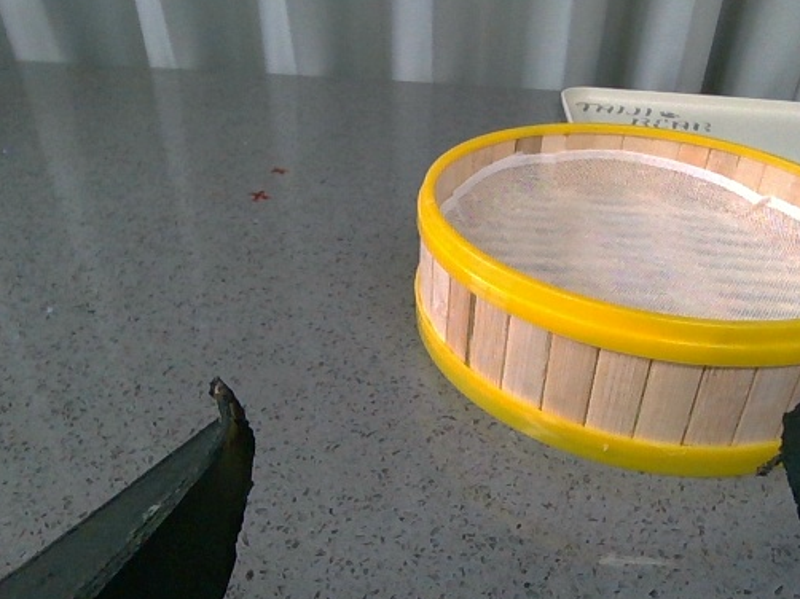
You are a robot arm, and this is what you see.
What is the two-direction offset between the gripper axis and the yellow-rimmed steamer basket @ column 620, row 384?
right by 1.9 inches, then down by 2.6 inches
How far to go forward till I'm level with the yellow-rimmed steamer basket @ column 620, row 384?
3.8 inches
